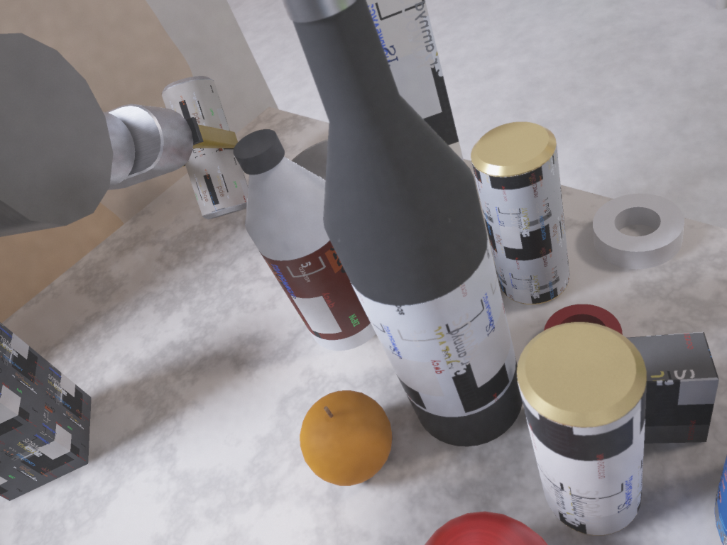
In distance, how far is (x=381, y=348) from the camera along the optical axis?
465 millimetres

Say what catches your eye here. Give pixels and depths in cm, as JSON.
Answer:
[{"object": "bottle", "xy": [299, 242], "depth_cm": 39.0}]

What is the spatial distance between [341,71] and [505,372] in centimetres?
20.9

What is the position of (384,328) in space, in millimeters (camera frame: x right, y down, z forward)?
(11, 30, 312)

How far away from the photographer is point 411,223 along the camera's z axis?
254mm

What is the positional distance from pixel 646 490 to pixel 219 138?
43.0cm

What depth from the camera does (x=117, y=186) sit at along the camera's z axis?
47.3 centimetres

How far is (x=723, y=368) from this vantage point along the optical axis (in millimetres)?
370

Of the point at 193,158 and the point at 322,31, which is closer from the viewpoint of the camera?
the point at 322,31

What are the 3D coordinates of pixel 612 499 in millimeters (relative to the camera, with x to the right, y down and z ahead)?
(123, 113, 292)

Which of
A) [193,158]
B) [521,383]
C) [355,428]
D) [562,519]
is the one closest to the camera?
[521,383]

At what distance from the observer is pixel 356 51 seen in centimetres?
21.9

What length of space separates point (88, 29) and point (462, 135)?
1196mm

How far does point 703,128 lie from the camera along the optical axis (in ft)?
4.538

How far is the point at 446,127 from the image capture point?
0.370 m

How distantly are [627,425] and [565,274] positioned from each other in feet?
0.667

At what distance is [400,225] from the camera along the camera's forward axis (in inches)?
10.01

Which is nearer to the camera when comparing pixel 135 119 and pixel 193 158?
pixel 135 119
